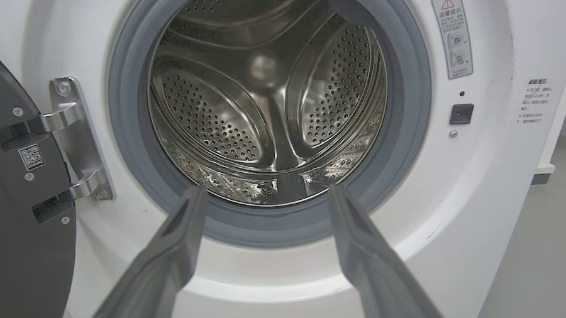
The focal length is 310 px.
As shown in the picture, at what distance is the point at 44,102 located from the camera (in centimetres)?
30.4

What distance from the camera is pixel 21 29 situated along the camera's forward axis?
0.27m

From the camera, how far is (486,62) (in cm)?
32.3

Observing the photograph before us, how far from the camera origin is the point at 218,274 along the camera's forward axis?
16.73 inches

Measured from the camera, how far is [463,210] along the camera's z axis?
379 millimetres

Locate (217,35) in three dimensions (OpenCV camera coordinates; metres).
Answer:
(-0.135, -0.253, 0.646)

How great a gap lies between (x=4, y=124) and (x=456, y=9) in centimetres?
41.6

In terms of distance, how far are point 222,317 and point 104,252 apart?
0.19 m

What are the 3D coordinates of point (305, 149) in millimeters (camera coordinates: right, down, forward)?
(55, -23, 788)

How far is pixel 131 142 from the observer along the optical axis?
0.34 meters

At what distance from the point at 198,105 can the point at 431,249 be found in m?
0.57

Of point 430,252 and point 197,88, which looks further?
point 197,88

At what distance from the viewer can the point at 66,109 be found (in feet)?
0.98

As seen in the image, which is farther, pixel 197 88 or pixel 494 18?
pixel 197 88

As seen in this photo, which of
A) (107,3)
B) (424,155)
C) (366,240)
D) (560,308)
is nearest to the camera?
(366,240)

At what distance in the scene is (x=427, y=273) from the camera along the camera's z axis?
0.42 metres

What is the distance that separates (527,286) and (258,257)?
0.69 metres
